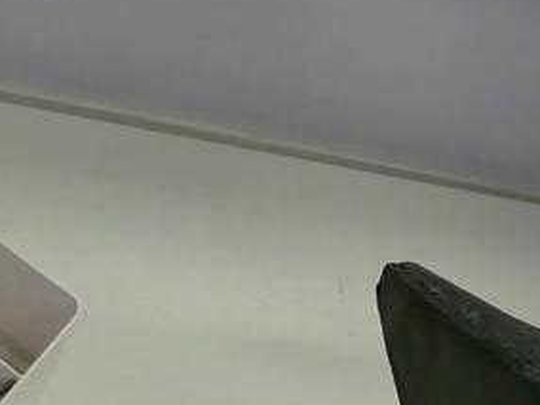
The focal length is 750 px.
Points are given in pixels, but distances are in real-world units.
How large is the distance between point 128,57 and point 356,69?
0.831 feet

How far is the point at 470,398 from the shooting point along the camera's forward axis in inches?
4.30

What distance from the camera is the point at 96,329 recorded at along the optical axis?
553 millimetres

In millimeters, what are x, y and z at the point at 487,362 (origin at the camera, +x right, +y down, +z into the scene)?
(29, 21, 104)

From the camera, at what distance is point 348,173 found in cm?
86.3

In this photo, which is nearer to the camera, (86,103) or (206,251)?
(206,251)

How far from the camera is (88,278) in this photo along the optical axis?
58.6 centimetres

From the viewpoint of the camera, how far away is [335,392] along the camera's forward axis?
2.008ft

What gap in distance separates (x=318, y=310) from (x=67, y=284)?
0.746 ft

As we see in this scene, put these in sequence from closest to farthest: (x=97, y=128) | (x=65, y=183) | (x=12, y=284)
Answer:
(x=12, y=284) < (x=65, y=183) < (x=97, y=128)

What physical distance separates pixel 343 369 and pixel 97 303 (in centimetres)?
21.4

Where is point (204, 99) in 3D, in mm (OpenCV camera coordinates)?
(-74, -113, 815)

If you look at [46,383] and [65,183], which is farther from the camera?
[65,183]

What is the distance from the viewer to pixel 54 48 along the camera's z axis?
72.9 cm

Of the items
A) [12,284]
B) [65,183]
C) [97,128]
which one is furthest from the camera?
[97,128]

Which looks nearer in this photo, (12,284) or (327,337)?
(12,284)

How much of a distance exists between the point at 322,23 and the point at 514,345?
2.340ft

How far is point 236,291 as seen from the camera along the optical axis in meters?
0.647

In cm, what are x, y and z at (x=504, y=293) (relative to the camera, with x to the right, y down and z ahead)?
(24.5, 9.6, 81.8)

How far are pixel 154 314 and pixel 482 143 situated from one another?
0.538 metres

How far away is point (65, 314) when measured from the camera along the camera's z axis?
1.335 ft

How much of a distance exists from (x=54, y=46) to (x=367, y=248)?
14.87 inches

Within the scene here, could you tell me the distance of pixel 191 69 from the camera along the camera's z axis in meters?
0.785
